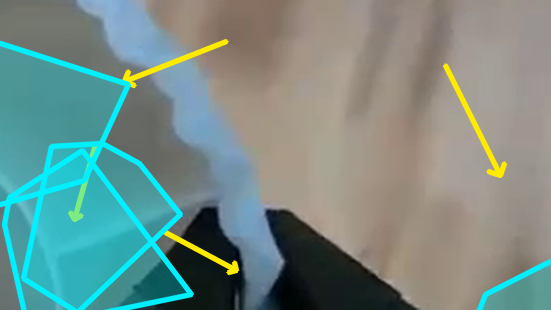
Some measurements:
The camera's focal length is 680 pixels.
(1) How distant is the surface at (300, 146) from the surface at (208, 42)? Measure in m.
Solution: 0.071 meters
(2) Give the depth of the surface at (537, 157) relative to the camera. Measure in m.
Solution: 0.393 meters
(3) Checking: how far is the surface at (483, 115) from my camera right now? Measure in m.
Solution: 0.386 meters
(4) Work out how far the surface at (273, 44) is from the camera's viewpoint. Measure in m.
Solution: 0.352 meters
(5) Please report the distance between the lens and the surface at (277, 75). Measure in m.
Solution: 0.351 meters
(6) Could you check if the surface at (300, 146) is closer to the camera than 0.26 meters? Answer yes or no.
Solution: no
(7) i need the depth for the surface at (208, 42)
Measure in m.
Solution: 0.341 meters
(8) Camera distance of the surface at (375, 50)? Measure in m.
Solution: 0.371 meters
